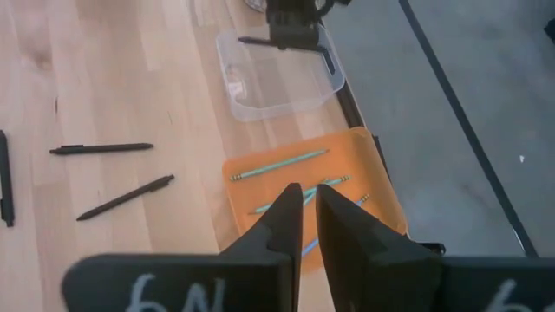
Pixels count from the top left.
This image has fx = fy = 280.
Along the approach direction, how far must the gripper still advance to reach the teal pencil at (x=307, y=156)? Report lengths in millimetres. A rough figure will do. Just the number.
369
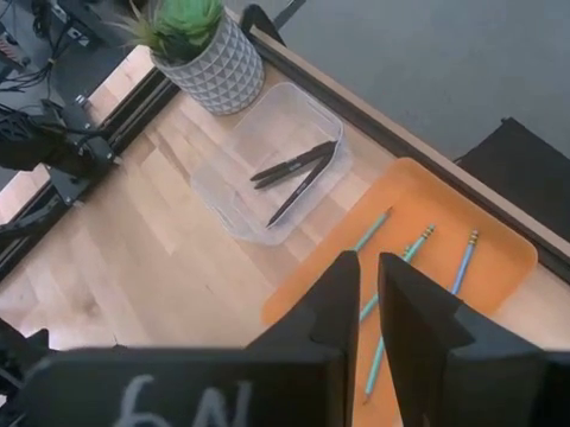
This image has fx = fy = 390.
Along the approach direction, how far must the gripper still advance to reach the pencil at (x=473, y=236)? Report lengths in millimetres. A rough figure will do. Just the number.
308
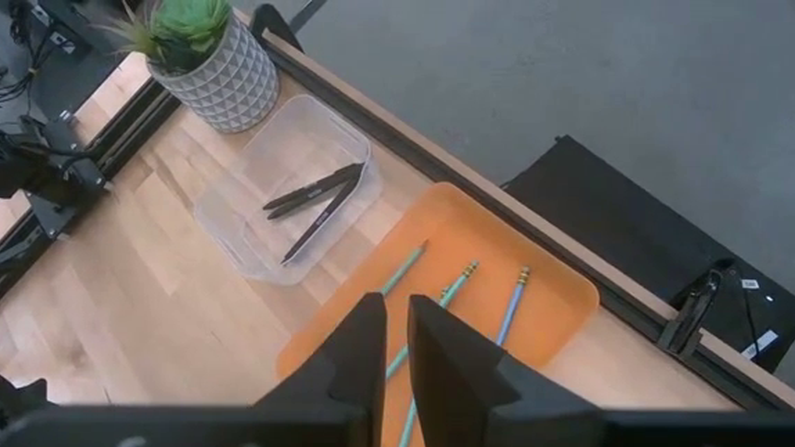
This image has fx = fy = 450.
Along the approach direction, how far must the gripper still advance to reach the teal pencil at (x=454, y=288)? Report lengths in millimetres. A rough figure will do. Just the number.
318
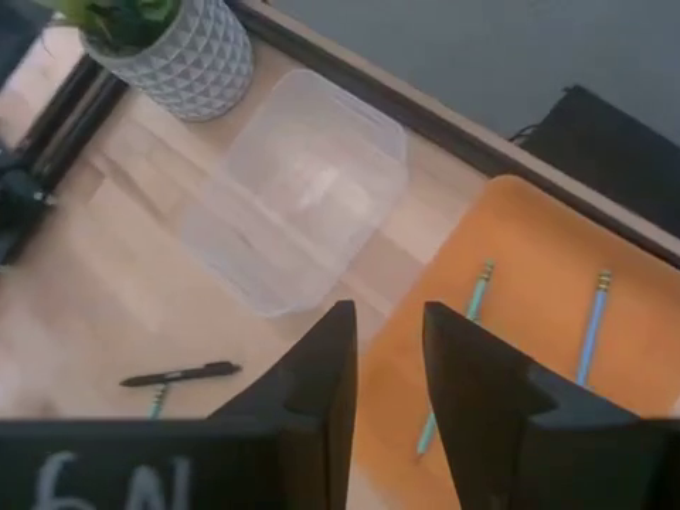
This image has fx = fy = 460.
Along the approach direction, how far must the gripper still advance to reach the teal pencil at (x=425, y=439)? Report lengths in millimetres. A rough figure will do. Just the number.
213
